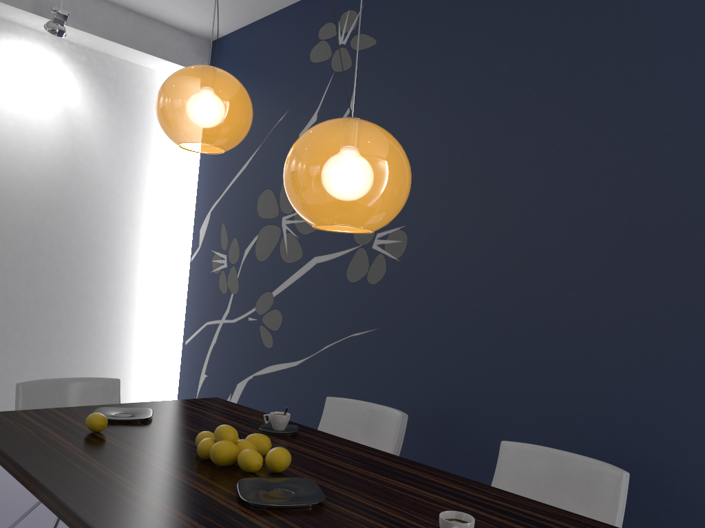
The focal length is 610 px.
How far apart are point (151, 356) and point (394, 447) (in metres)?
3.20

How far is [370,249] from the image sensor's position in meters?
3.75

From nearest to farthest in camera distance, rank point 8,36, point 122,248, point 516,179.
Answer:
point 516,179, point 8,36, point 122,248

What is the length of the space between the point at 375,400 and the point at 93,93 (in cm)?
346

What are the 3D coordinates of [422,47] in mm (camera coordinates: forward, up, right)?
(3606, 1283, 413)

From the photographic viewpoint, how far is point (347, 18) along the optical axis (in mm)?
4119

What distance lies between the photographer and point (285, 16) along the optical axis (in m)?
4.64

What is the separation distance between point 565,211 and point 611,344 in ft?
2.12

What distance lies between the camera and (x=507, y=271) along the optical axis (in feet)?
10.0

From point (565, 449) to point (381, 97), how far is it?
2.29m

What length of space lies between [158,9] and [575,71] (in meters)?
3.46

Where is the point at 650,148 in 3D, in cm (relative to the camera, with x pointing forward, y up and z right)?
(261, 50, 128)

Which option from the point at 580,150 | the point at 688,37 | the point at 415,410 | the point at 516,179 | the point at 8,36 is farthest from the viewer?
the point at 8,36

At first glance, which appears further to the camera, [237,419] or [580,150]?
[580,150]

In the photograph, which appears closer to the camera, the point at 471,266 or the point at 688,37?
the point at 688,37

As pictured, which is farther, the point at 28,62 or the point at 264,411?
the point at 28,62

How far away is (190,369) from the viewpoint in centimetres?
515

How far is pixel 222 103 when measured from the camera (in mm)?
2168

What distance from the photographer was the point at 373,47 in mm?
3907

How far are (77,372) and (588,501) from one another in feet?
13.6

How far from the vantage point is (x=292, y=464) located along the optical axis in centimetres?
199

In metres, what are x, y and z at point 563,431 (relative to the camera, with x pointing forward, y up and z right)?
(2.77, -0.76, 0.96)

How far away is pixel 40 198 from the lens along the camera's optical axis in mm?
4750
